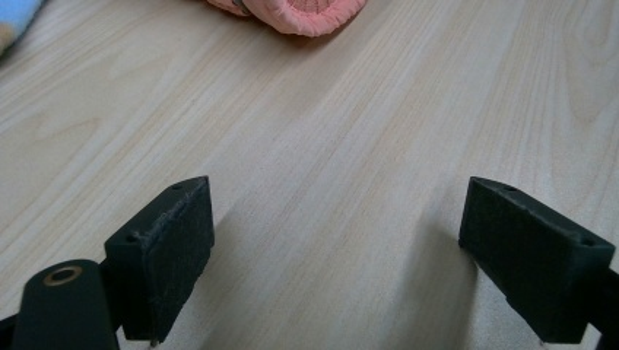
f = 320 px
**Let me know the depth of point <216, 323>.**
Looks like 9.4 cm.

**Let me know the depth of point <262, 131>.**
Looks like 12.5 cm.

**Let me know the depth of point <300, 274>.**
Looks like 10.0 cm.

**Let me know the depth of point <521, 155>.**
Looks like 12.1 cm.

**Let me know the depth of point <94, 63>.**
Looks like 14.2 cm.

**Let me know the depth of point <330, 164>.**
Looks like 11.9 cm.

